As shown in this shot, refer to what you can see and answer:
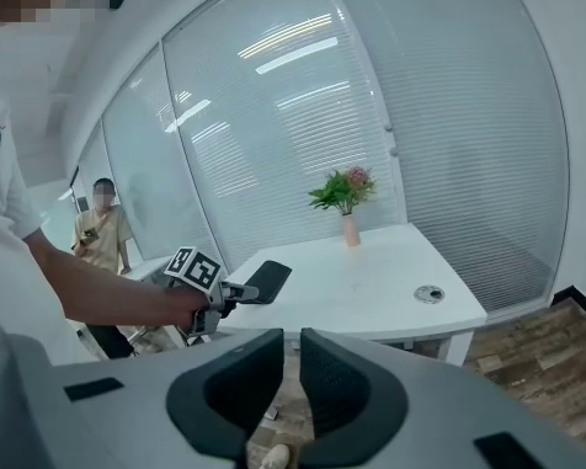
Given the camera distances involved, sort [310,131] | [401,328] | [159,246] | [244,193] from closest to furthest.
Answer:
[401,328] → [310,131] → [244,193] → [159,246]

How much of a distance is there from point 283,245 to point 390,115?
33.31 inches

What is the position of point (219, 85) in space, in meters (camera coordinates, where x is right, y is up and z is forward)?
(-0.428, 0.867, 0.874)

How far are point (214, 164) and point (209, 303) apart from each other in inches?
38.62

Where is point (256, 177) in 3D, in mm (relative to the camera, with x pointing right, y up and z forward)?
(-200, 312, 990)

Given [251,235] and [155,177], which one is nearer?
[251,235]

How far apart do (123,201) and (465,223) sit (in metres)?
2.78

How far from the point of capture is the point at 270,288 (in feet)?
1.93

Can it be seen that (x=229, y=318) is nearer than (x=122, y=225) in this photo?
Yes

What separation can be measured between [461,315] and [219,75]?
4.749ft

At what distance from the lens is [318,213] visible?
3.097 feet

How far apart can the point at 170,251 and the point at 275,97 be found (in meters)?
1.47

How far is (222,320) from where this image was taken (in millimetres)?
508

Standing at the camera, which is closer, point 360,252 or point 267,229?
point 360,252

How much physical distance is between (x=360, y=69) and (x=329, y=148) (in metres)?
0.41

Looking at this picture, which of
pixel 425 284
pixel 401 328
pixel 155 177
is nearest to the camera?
pixel 401 328

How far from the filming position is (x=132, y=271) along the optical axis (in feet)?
4.71

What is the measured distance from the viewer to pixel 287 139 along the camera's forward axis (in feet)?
2.86

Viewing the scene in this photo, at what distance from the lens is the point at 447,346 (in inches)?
12.89

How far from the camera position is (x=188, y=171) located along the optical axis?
1.12 meters

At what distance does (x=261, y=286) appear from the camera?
0.60 metres

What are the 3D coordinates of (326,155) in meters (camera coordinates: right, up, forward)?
(0.160, 0.376, 0.839)

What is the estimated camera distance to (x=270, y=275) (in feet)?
2.15
